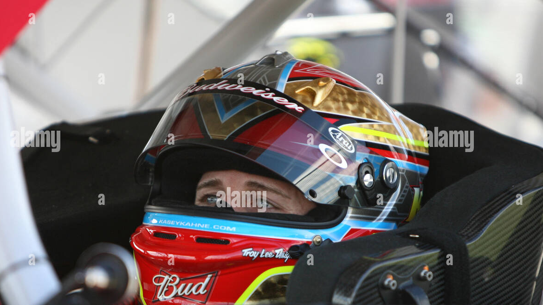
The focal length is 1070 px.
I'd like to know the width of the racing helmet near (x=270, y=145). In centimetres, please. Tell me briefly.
The real-world width of the racing helmet near (x=270, y=145) is close to 26.2 cm.
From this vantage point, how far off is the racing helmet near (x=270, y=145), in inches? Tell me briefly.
The z-distance from the camera to the racing helmet near (x=270, y=145) is 45.1 in.
